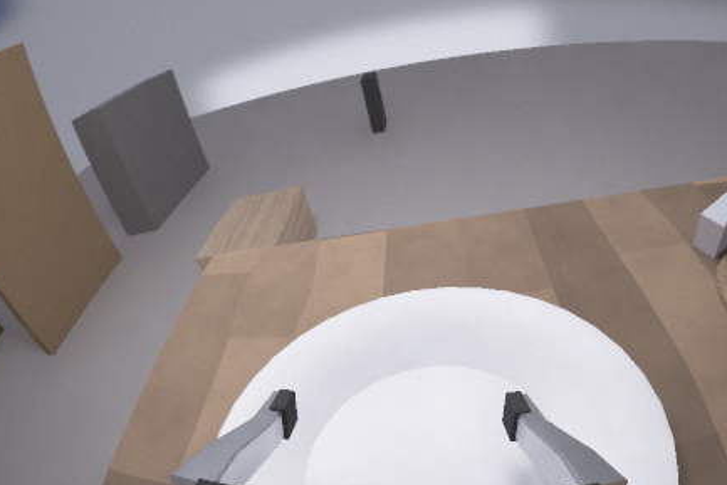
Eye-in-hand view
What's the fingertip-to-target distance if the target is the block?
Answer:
0.238m.
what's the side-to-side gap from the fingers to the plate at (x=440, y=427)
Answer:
0.020m to the right.
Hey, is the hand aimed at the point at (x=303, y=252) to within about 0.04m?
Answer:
Nope.
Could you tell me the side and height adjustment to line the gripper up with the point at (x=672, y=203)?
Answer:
0.231m to the right, 0.076m up.
